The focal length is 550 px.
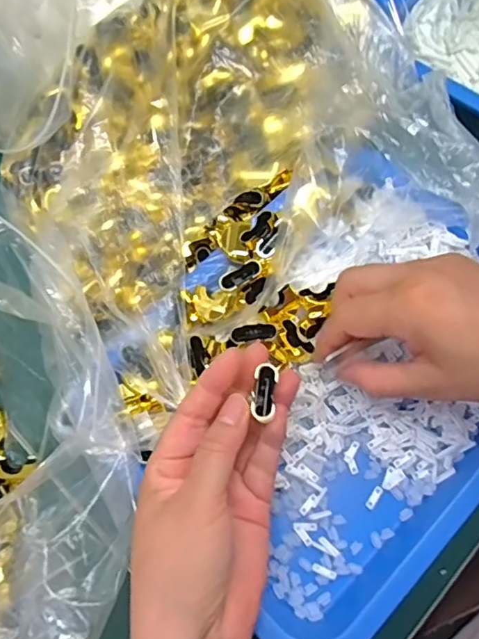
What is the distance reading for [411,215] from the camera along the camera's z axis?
0.384 meters

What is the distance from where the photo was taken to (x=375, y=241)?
38.9cm

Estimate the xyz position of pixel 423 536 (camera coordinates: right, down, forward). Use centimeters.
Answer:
(11.0, 13.0, 32.7)

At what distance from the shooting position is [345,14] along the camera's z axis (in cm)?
38.1

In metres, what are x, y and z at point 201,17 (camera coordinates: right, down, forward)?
(-0.029, -0.230, 0.411)

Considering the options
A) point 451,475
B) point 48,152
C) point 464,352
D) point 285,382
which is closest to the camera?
point 464,352

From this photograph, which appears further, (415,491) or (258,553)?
(415,491)

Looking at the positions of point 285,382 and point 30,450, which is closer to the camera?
point 285,382

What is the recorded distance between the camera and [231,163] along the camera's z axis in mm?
408

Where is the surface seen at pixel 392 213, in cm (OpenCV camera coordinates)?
(11.0, -7.6, 38.7)

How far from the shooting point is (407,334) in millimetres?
274

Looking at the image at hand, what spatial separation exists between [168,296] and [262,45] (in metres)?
0.215

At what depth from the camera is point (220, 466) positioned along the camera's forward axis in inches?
10.57

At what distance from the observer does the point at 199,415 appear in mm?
291

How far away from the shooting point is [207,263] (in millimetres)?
375

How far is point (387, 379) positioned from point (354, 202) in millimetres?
156

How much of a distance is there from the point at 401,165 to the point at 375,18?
138 millimetres

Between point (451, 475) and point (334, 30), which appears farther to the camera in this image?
point (334, 30)

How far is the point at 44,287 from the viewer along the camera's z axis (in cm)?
32.7

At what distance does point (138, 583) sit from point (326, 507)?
126 millimetres

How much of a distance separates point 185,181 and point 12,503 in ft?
0.782

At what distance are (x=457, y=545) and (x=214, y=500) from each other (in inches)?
6.40

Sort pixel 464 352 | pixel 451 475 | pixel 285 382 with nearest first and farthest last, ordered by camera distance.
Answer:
pixel 464 352 < pixel 285 382 < pixel 451 475
